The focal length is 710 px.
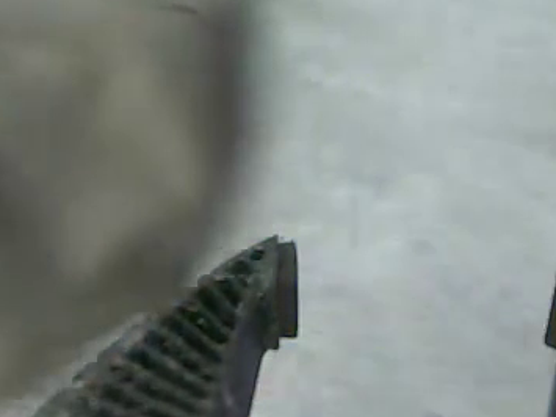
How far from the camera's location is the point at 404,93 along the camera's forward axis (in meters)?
0.20

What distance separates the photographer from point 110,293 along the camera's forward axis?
0.23 m

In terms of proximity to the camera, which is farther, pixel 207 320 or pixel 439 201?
pixel 439 201

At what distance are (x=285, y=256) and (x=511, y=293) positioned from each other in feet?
0.38

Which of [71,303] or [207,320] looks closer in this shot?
[207,320]

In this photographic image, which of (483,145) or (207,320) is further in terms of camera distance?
(483,145)

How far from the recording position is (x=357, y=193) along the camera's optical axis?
8.29 inches

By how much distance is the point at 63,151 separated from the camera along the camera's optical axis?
0.22 meters

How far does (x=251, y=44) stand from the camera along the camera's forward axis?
0.20 metres

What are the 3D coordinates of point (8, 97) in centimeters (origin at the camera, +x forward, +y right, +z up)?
(21.0, -7.7, 3.2)

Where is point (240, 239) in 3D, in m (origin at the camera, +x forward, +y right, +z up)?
(0.222, -0.011, -0.009)

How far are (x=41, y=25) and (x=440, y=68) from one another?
111mm

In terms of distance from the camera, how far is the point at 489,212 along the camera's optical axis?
0.682 feet

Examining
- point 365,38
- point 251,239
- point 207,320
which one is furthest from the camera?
point 251,239

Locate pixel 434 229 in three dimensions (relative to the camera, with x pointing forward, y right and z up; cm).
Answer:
(21.2, 4.7, -0.6)

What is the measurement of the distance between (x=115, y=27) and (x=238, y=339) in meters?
0.12

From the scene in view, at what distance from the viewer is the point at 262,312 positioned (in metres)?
0.12

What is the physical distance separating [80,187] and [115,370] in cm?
12.9

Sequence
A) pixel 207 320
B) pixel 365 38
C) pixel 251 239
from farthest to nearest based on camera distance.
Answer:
pixel 251 239 > pixel 365 38 > pixel 207 320

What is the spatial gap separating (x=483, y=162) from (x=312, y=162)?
0.05 metres

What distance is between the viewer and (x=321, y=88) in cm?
19.8

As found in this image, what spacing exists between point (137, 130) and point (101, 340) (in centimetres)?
7.6

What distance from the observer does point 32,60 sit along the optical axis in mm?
205
